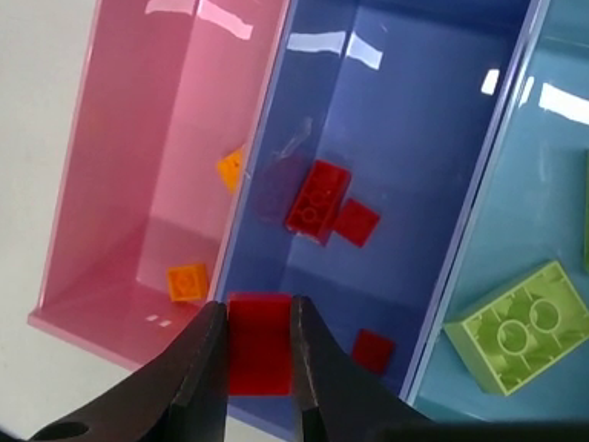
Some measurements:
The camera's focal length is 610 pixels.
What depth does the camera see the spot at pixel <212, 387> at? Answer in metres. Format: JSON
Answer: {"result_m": 0.100}
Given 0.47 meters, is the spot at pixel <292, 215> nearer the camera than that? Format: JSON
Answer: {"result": true}
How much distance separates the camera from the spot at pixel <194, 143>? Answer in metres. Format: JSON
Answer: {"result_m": 0.288}
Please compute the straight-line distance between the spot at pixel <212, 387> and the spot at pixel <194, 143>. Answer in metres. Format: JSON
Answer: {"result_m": 0.202}
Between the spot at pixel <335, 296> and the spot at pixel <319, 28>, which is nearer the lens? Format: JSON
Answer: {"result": "spot at pixel <319, 28>"}
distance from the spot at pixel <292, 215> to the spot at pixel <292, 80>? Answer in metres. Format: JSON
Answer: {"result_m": 0.064}
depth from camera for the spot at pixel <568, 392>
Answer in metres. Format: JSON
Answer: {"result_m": 0.246}
